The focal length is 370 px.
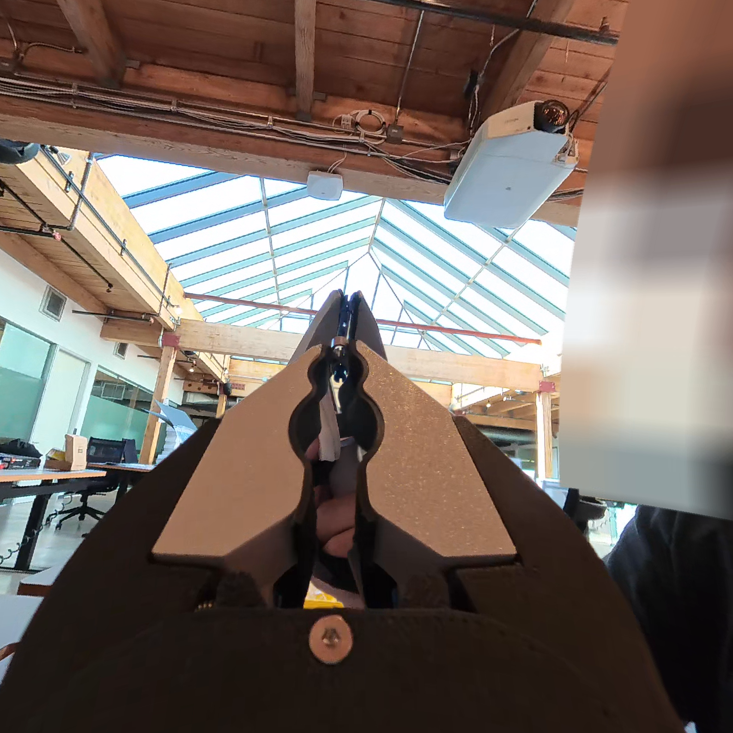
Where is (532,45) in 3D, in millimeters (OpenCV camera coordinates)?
(854, -1686, 2102)

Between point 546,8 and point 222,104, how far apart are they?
76.00 inches

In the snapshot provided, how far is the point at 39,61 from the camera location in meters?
2.339

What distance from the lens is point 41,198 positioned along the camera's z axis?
11.261 ft

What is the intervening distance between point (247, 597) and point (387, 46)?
303.9 cm

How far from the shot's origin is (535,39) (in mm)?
2077

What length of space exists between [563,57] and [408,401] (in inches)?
124.18

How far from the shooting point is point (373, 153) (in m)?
2.529

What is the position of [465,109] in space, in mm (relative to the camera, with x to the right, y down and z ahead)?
(669, -1794, 2744)

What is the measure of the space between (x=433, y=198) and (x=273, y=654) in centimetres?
300.6

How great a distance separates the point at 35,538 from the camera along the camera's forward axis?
2481mm

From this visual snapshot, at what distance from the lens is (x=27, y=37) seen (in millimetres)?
2340

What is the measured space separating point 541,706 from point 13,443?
11.563 feet

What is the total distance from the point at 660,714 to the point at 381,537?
4.2 centimetres

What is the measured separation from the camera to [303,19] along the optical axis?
78.32 inches

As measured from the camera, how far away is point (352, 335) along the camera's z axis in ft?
0.584

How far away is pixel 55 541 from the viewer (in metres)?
3.324

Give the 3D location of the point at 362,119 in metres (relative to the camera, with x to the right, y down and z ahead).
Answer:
(-0.052, -1.704, 2.659)
